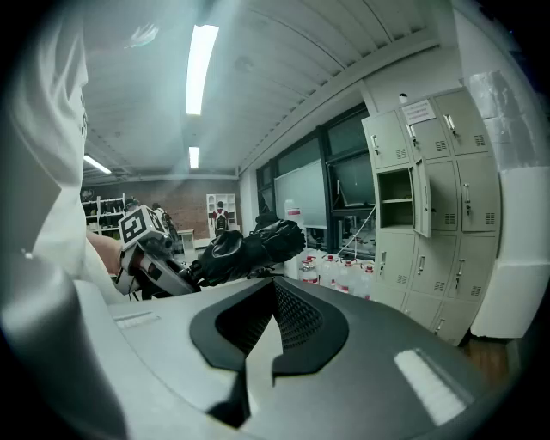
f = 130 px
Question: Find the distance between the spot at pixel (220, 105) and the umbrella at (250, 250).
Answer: 2.44 metres.

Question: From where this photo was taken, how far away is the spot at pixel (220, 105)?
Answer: 1.60 metres.

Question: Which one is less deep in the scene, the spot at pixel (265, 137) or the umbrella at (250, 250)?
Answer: The umbrella at (250, 250).

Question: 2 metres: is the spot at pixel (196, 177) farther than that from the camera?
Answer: Yes.

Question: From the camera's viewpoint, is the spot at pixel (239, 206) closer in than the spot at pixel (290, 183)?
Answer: No.

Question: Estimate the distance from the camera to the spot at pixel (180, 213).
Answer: 3.63 metres.

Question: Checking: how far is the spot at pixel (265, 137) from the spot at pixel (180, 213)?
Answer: 3.41 metres.

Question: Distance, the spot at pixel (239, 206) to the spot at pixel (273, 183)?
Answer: 1.79 metres.

